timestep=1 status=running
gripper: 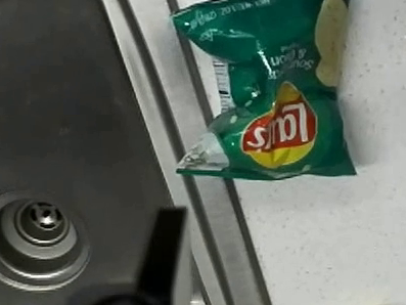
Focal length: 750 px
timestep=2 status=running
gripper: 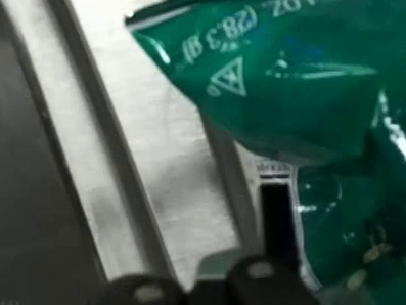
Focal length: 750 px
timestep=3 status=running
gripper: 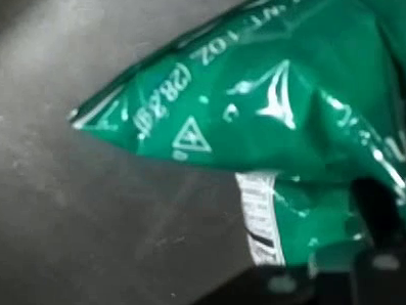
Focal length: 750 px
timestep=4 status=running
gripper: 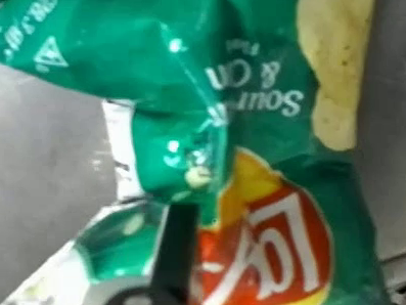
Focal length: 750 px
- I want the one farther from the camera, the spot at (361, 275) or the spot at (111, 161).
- The spot at (111, 161).
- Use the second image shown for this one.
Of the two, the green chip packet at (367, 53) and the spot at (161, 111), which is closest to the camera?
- The green chip packet at (367, 53).
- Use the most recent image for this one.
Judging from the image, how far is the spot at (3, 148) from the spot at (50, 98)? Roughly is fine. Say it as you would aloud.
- One inch.
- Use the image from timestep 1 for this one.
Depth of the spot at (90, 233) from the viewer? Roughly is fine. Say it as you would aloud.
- Thirty inches.
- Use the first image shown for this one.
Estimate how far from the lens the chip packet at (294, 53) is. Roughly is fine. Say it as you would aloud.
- Nineteen inches.
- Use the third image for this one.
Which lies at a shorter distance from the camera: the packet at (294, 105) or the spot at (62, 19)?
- The packet at (294, 105).
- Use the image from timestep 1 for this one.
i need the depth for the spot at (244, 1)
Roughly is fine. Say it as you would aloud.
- Nineteen inches.
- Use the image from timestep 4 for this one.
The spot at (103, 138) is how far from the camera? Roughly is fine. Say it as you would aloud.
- Ten inches.
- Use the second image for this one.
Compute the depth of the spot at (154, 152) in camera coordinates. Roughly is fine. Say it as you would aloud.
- Eight inches.
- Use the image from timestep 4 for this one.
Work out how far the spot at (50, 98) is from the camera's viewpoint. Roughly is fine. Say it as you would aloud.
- Ten inches.
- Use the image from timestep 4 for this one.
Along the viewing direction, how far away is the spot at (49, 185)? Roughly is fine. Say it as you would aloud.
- Eleven inches.
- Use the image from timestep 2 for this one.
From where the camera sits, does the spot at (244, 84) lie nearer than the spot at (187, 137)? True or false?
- True.
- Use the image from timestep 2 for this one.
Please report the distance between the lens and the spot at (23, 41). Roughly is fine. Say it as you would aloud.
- Eight inches.
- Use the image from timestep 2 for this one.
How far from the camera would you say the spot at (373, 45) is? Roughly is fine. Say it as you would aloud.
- Five inches.
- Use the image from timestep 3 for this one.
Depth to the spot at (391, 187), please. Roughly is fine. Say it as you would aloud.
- Five inches.
